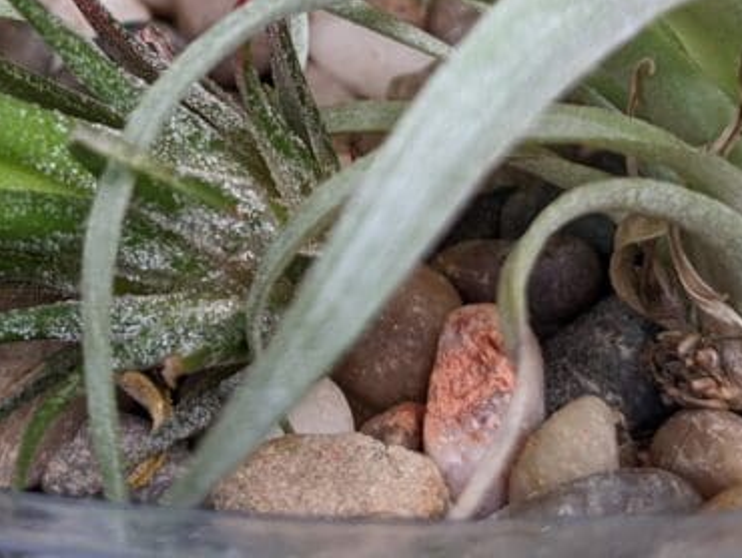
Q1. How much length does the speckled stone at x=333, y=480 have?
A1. That's around 2.3 cm.

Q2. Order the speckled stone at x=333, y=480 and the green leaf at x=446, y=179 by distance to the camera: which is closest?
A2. The green leaf, I think.

